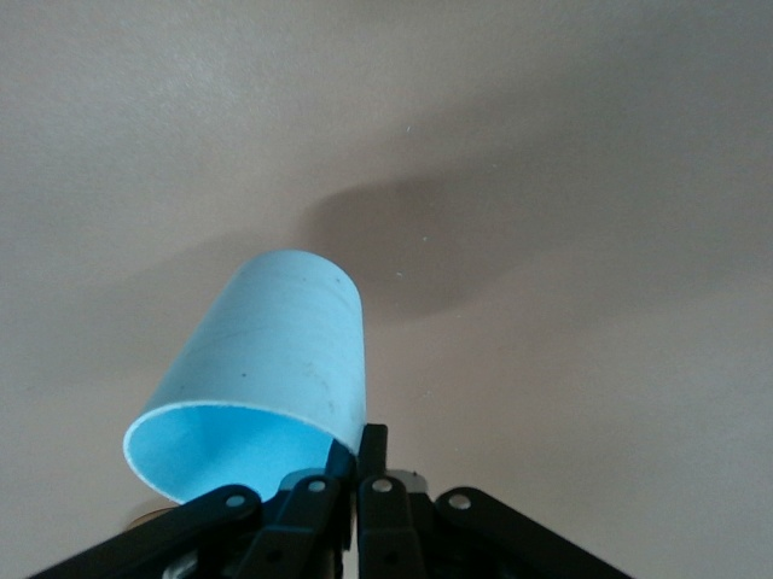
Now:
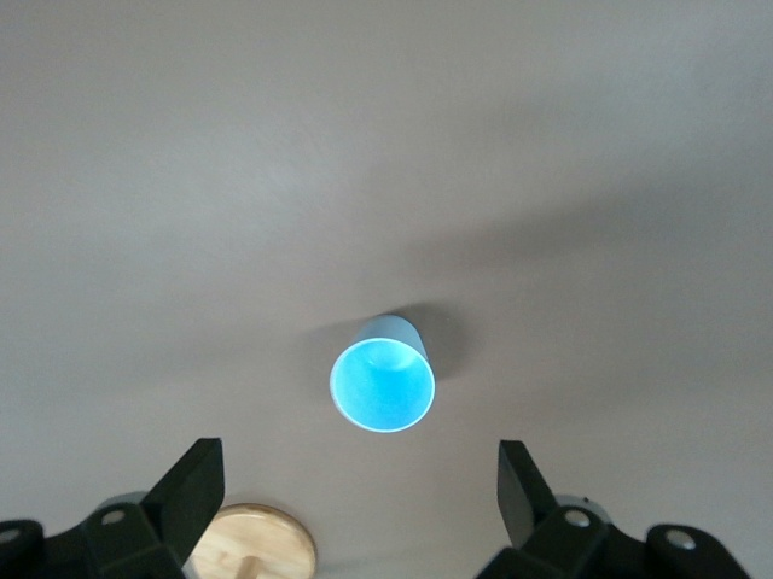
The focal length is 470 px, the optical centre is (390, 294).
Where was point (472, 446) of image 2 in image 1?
[472, 407]
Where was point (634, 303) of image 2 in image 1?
[724, 180]
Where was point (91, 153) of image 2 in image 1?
out of view
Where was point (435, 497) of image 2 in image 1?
[425, 470]
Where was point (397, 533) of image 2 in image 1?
hidden
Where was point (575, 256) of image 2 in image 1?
[636, 107]
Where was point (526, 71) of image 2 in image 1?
out of view
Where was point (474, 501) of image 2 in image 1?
[477, 468]
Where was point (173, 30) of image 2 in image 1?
out of view
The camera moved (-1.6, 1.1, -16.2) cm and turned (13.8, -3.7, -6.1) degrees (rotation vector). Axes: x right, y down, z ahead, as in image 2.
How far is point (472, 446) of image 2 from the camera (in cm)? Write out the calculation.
Same point in image 1: (472, 407)
Lens distortion: small
With the camera's turn undone = (472, 407) rotated by (-13.8, 3.7, 6.1) degrees = (493, 550)
Shift in y = 550 - 446 = 104 px
Pixels from centre = 550 - 294 = 256 px
Depth = (focal length · move down - pixels from centre · move ahead) / shift = (470 · 1.1 - 256 · (-16.2)) / 104 = (517 - (-4147.2)) / 104 = 4664.2 / 104 = 44.8 cm
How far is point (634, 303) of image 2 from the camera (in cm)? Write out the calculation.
Same point in image 1: (724, 180)
Lens distortion: small
With the camera's turn undone = (724, 180) rotated by (-13.8, 3.7, 6.1) degrees = (769, 331)
Shift in x = 769 - 634 = 135 px
Pixels from centre = 769 - 390 = 379 px
Depth = (focal length · move right - pixels from centre · move ahead) / shift = (470 · (-1.6) - 379 · (-16.2)) / 135 = (-752 - (-6139.8)) / 135 = 5387.8 / 135 = 39.9 cm
